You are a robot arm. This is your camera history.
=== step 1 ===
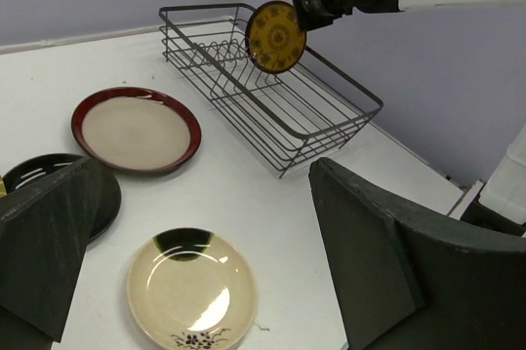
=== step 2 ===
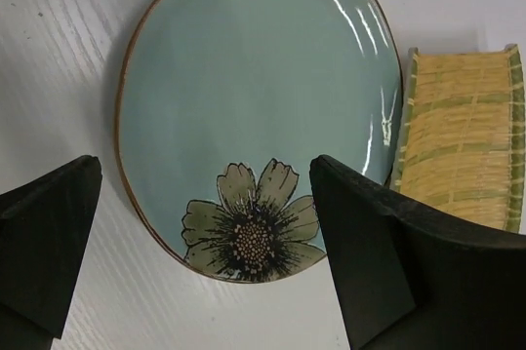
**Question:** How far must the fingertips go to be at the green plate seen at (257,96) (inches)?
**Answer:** about 3.6 inches

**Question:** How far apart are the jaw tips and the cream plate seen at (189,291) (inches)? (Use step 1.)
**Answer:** about 13.5 inches

